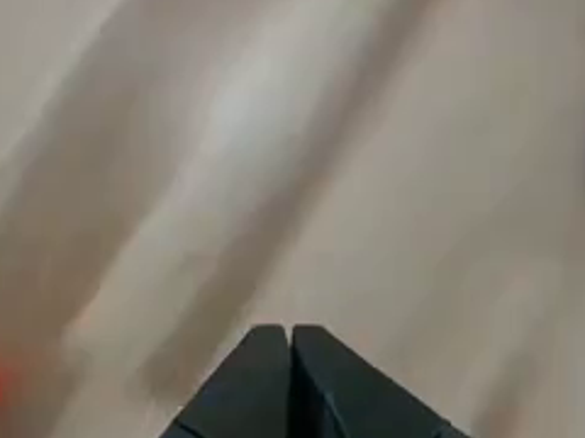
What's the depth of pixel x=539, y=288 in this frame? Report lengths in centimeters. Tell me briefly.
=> In this image, the depth of pixel x=539, y=288 is roughly 28.8 centimeters.
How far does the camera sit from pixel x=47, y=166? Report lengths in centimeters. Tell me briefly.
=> Looking through the camera, pixel x=47, y=166 is about 23.0 centimeters away.
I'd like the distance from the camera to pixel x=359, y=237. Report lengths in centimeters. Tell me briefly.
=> The depth of pixel x=359, y=237 is 26.5 centimeters.
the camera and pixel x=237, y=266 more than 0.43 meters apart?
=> No.
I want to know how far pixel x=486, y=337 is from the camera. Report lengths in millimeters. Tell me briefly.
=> Relative to the camera, pixel x=486, y=337 sits at a depth of 279 millimeters.
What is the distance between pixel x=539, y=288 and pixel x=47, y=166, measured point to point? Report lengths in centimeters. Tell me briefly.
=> Pixel x=539, y=288 and pixel x=47, y=166 sit about 17.5 centimeters from each other.
